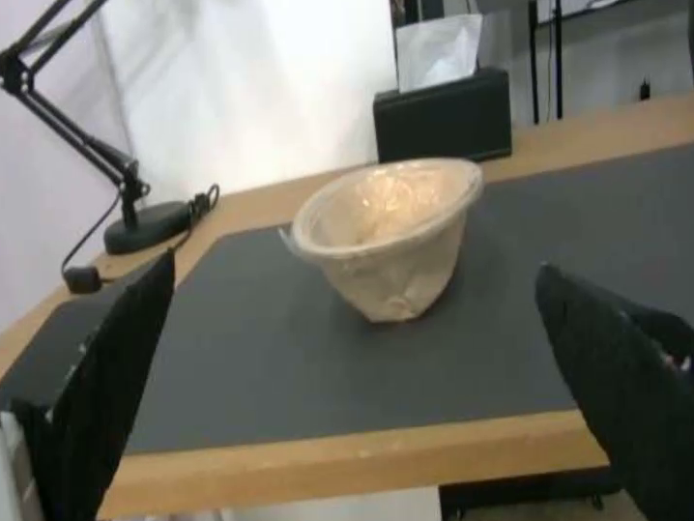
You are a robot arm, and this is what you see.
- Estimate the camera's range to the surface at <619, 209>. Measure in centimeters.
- 47.5 centimeters
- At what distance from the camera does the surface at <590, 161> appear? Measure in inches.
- 23.8 inches
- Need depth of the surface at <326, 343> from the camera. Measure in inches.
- 15.1 inches
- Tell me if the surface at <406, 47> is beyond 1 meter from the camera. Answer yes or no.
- no
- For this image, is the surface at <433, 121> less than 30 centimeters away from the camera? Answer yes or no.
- no
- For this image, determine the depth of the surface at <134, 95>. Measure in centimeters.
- 86.6 centimeters
